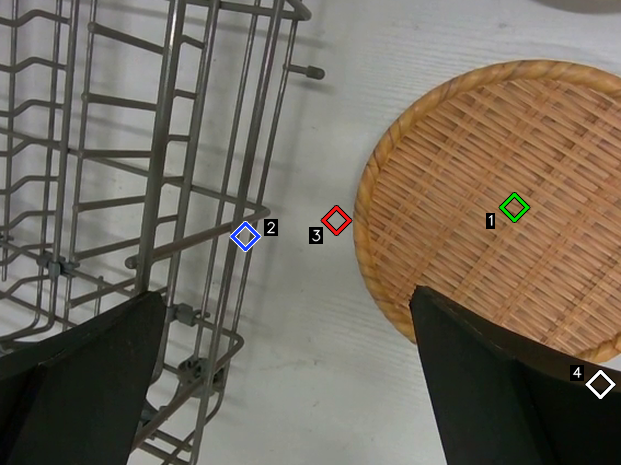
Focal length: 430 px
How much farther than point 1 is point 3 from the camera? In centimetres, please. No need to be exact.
Looks like 4 cm.

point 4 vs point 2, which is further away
Point 2, by depth.

